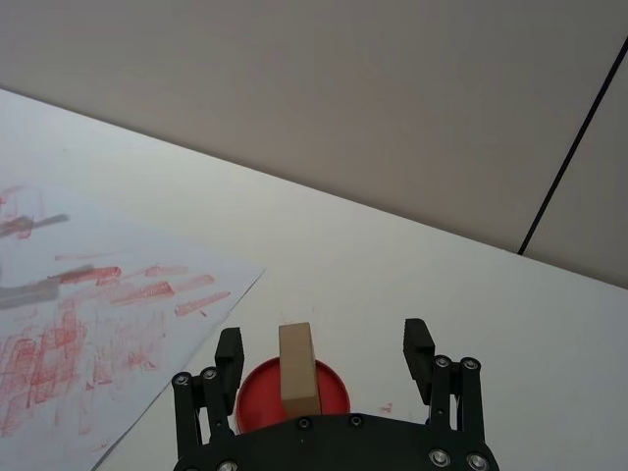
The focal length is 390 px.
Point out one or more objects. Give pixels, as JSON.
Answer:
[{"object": "stamp", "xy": [295, 367]}]

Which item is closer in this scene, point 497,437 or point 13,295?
point 497,437

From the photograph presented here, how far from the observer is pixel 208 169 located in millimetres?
454

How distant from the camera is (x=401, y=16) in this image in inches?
13.52

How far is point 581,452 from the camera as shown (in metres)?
0.226

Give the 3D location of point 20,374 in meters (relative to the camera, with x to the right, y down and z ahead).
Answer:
(-0.176, 0.083, 0.227)

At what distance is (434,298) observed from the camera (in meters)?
0.314

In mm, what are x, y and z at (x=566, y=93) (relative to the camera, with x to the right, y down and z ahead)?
(213, -121, 324)

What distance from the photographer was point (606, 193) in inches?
13.68

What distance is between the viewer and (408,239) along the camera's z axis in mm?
374

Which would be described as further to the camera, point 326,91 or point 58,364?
point 326,91

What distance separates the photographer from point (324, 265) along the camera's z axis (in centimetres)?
33.3

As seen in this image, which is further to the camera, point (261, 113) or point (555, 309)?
point (261, 113)

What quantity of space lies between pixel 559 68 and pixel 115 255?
1.316 feet

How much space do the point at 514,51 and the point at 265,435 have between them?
0.355 meters

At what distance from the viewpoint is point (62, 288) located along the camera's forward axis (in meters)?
0.283

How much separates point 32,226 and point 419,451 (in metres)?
0.371

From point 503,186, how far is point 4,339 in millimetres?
425
